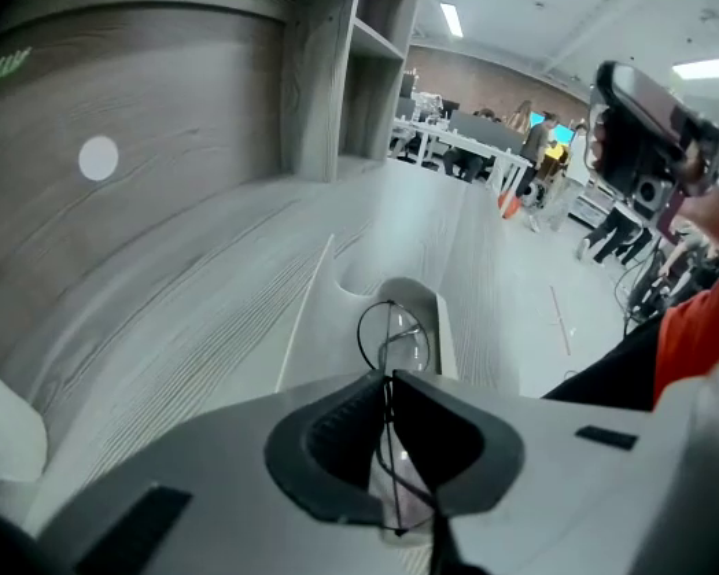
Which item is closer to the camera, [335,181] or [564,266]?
[335,181]

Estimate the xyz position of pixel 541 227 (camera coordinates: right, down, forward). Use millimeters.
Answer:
(2419, -764, 2065)

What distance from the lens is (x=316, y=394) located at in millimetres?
87

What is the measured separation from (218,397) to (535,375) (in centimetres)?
124.8

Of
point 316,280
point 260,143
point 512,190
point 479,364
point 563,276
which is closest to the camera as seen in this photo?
point 479,364

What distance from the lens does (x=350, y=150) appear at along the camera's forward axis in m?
0.53

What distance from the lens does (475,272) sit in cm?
22.2

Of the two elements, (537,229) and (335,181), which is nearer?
(335,181)

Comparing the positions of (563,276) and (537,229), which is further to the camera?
(537,229)

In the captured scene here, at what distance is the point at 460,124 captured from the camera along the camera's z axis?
1588 millimetres

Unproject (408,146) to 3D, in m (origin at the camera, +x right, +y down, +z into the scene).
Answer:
(0.707, -2.148, 2.642)

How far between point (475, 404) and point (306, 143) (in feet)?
1.38

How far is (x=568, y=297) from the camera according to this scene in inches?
47.29

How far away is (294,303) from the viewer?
0.561ft

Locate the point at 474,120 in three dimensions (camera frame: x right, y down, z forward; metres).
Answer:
(1.130, -1.686, 1.488)

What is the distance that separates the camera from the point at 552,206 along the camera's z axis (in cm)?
211.3

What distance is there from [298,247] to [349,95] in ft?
1.61

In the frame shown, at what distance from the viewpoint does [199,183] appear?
0.26 meters

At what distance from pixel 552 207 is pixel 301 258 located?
3.60 m

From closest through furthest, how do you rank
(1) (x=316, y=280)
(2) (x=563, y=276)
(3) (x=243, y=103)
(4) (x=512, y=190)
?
(1) (x=316, y=280) < (3) (x=243, y=103) < (2) (x=563, y=276) < (4) (x=512, y=190)

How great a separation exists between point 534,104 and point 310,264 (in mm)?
5435

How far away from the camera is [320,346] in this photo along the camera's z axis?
153 mm

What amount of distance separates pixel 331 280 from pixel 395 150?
10.488 feet
